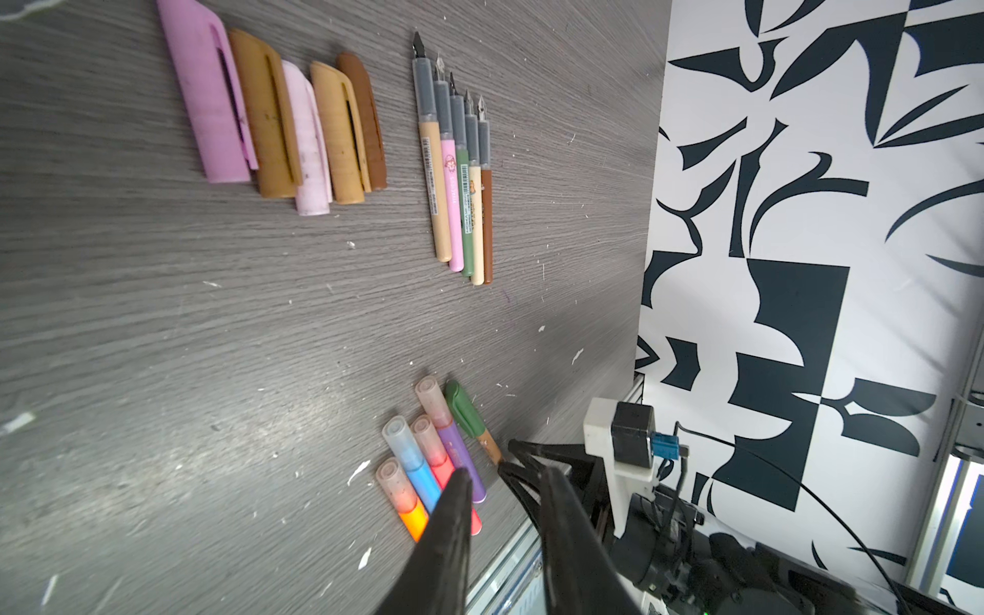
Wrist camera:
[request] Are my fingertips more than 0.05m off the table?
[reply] Yes
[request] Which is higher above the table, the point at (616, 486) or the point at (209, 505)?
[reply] point at (616, 486)
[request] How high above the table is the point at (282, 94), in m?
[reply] 0.015
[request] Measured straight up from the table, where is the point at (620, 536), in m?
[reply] 0.120
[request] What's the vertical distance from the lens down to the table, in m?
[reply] 0.179
